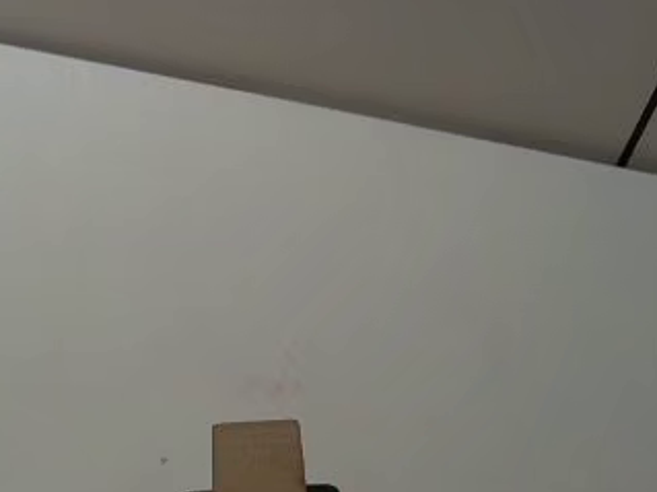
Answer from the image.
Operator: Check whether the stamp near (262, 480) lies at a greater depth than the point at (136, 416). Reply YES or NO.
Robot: NO
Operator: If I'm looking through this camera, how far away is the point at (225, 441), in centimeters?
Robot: around 15.8 cm
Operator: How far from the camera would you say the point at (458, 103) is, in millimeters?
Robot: around 416 mm
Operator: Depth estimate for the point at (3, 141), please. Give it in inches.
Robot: around 14.2 in
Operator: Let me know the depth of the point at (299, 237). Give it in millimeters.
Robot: around 351 mm
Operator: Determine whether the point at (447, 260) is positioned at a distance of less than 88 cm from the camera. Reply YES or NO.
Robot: YES
